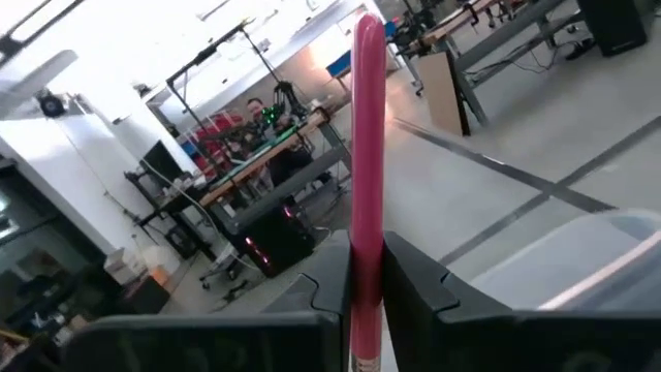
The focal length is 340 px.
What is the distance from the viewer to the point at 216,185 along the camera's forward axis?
2.979 m

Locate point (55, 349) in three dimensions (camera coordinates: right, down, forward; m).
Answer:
(-2.103, 1.223, 2.479)

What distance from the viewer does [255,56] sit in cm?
435.6

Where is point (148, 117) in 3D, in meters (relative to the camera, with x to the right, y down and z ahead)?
(-2.672, -0.971, 4.719)

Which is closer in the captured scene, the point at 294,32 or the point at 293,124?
the point at 293,124

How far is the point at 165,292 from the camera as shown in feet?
13.442

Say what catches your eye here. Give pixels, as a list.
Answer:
- pink-handled fork (368, 123)

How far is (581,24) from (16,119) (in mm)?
6418

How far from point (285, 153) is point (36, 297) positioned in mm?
3521

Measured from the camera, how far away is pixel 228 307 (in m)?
2.872

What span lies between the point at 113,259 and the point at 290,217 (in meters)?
3.419

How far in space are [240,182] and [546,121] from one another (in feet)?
7.839

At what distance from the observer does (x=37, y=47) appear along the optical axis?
153.35 inches

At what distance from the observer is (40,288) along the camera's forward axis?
3.945 m

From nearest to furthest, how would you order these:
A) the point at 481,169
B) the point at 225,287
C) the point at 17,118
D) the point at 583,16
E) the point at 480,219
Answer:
the point at 480,219, the point at 481,169, the point at 583,16, the point at 225,287, the point at 17,118

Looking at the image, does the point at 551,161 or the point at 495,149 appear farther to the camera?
the point at 495,149

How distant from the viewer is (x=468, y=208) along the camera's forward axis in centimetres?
195.7

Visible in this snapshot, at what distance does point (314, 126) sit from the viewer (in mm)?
2748
